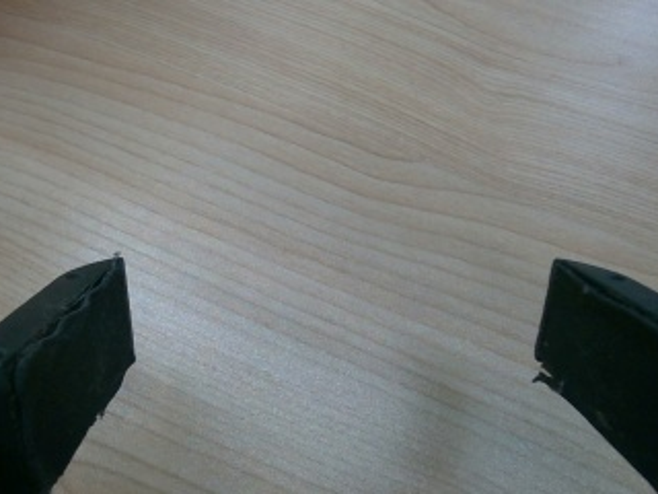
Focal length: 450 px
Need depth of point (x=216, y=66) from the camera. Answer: 173 mm
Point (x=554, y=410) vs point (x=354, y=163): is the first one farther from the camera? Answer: no
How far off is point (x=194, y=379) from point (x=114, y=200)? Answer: 65 mm
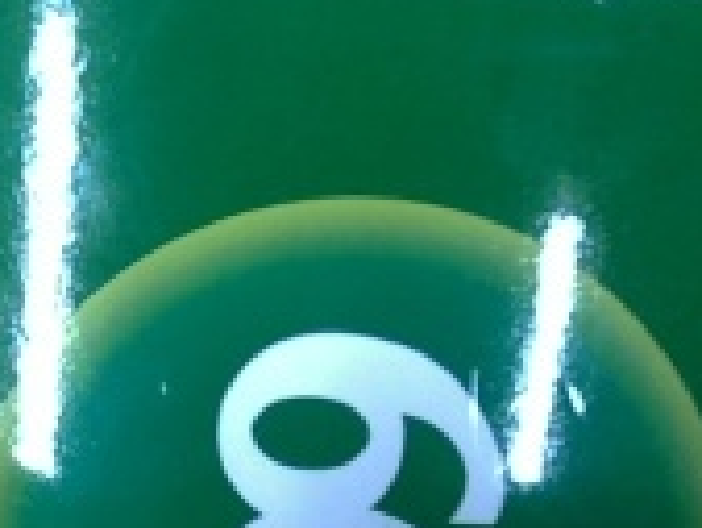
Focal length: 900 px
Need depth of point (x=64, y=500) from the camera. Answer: 67 mm
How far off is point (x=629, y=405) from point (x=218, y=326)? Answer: 32 mm
